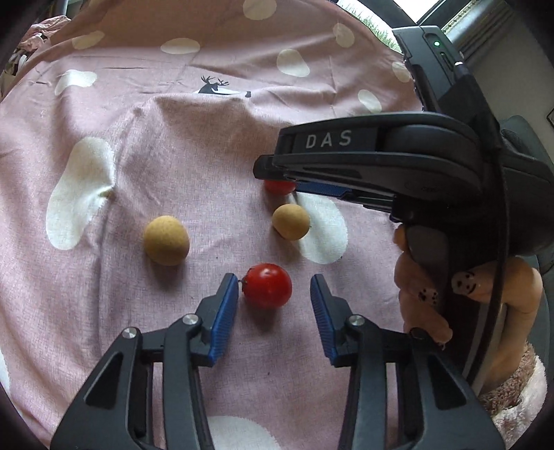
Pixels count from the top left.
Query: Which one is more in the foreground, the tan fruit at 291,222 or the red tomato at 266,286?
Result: The red tomato
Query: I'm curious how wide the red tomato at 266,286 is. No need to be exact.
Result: ~3 centimetres
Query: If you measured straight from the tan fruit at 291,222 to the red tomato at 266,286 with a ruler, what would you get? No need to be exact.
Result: ~5 centimetres
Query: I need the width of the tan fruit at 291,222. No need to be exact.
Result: ~3 centimetres
